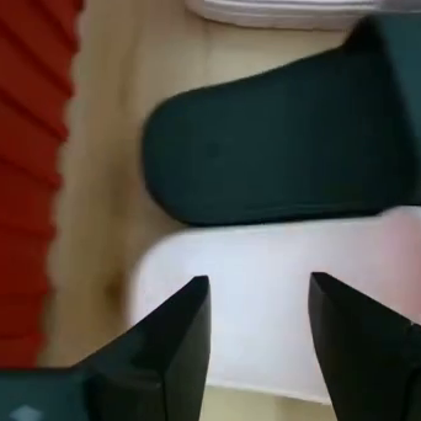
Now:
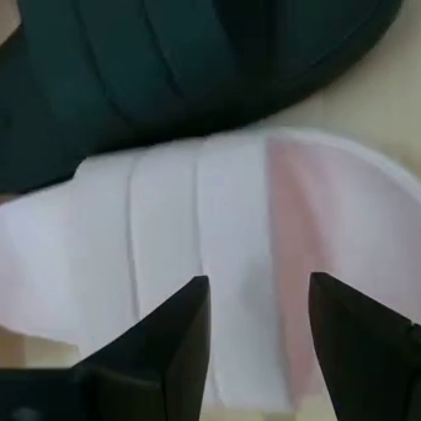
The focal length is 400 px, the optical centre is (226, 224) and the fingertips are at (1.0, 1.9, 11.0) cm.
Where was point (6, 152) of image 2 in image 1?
[207, 179]
